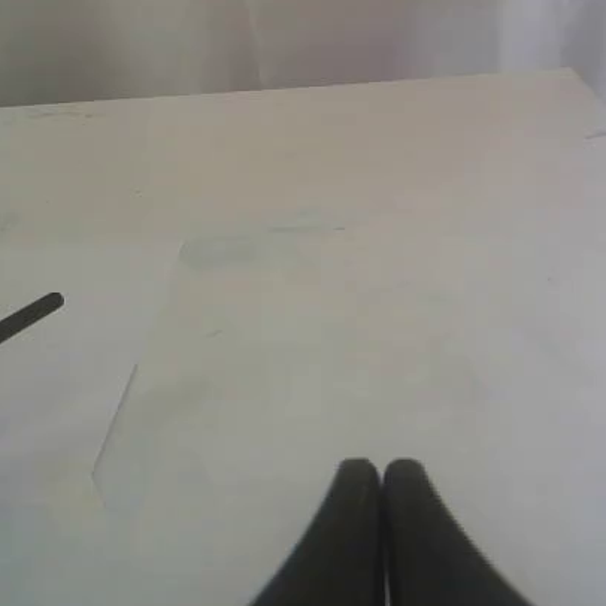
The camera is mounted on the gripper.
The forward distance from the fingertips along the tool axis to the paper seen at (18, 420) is 8.6 inches.
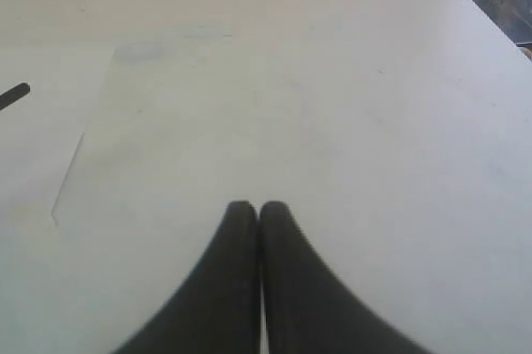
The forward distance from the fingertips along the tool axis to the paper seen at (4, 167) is 8.9 inches.
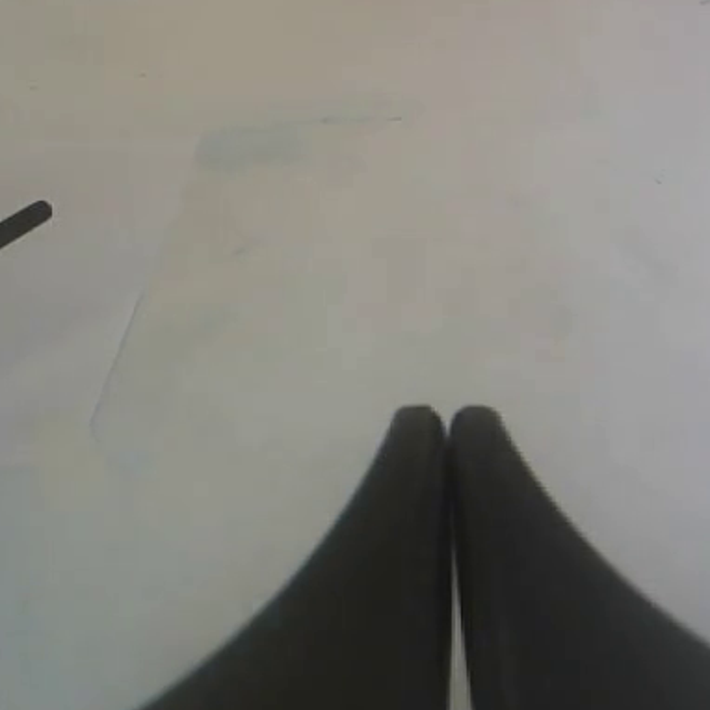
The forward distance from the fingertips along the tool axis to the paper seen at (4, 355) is 8.7 inches.
